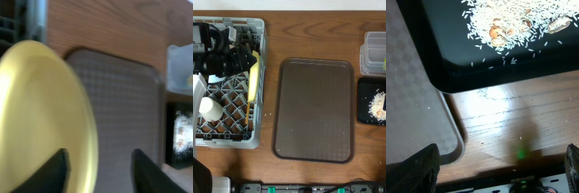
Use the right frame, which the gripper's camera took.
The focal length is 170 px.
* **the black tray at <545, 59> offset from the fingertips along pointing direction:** 16.5 cm.
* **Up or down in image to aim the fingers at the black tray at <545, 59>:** Up.
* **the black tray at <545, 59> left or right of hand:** Right.
